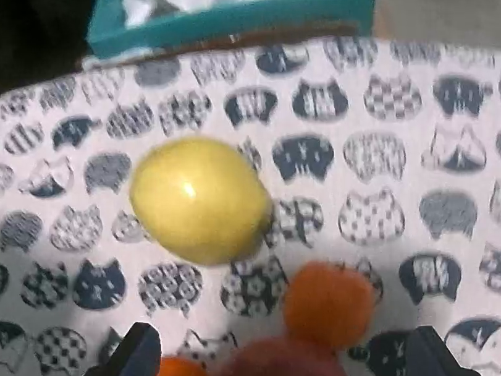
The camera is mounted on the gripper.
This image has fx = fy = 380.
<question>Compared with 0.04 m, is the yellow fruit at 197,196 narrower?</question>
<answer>No.</answer>
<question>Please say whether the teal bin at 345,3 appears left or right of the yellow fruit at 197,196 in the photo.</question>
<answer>Right.</answer>
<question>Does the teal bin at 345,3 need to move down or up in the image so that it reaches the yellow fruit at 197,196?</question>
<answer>Down.</answer>
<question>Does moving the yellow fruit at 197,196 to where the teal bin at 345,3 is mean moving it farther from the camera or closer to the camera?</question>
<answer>Farther.</answer>
